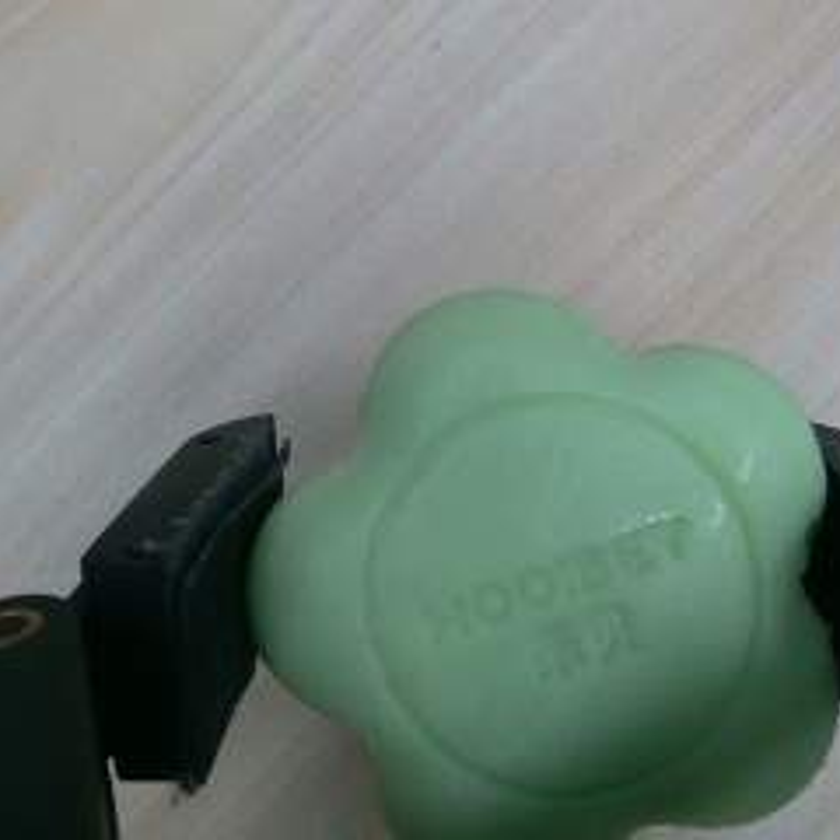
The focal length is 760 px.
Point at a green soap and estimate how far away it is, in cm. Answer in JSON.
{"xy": [530, 603], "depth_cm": 7.4}
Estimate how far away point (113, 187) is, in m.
0.140
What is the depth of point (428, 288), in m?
0.137
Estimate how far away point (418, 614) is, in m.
0.075
